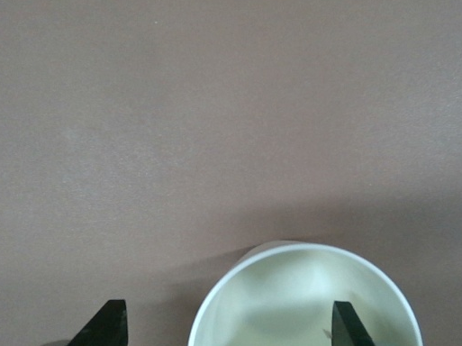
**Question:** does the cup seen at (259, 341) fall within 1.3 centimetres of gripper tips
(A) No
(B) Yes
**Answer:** A

